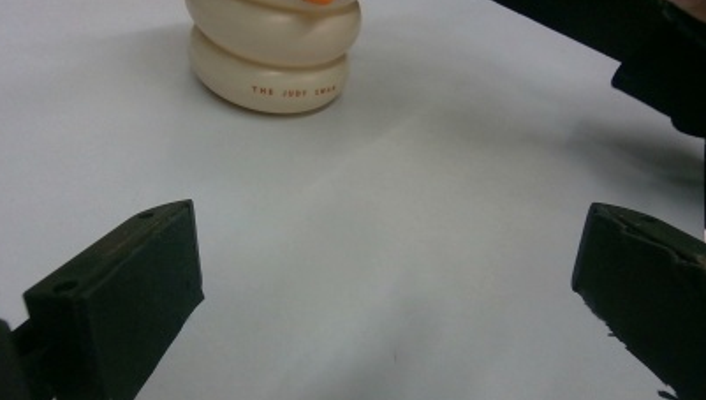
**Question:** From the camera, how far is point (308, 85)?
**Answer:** 0.224 m, roughly.

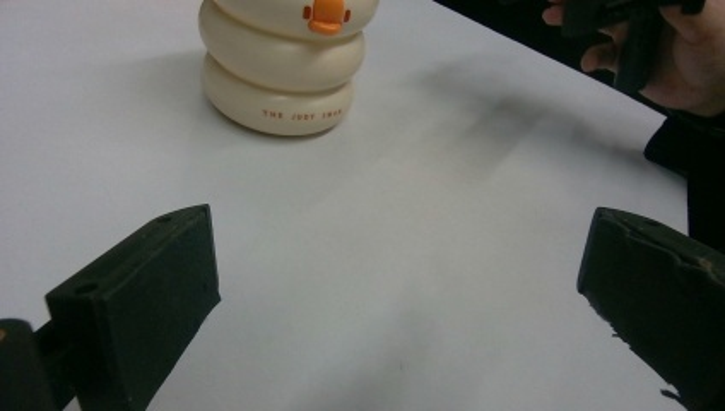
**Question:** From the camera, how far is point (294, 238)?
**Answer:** 0.189 m, roughly.

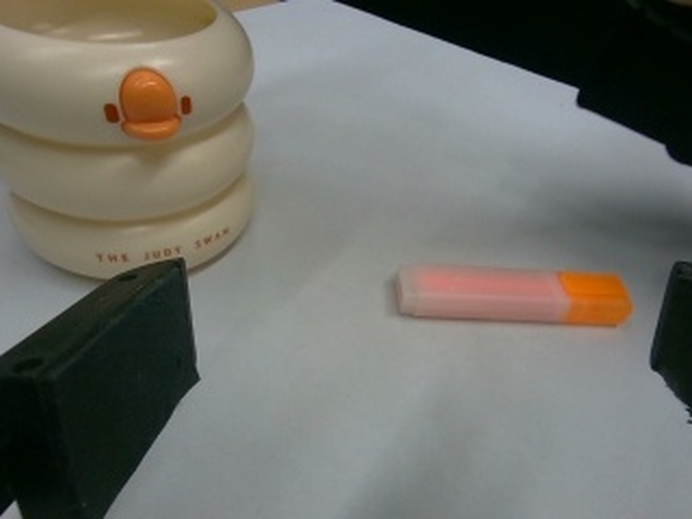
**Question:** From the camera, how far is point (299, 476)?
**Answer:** 0.158 m, roughly.

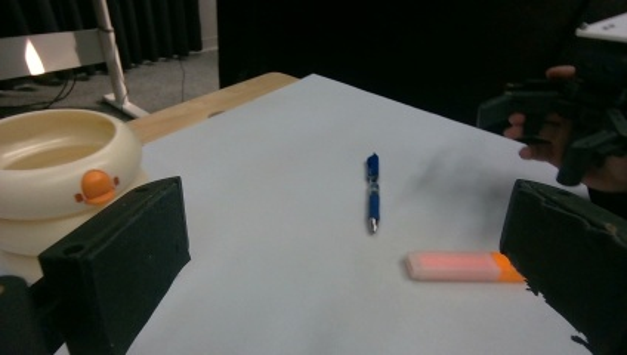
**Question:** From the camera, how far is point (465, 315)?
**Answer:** 0.256 m, roughly.

